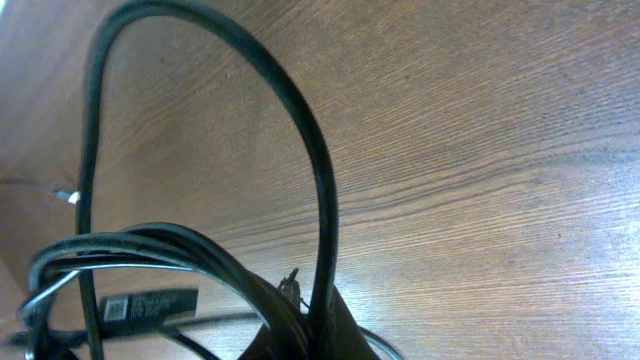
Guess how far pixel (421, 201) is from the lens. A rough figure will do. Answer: 25cm.
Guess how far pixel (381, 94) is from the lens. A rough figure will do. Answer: 24cm.
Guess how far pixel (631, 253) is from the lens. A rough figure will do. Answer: 20cm.
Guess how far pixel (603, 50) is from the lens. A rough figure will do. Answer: 17cm.
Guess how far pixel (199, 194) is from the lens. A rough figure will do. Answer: 37cm.
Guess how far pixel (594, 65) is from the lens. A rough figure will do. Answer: 18cm.
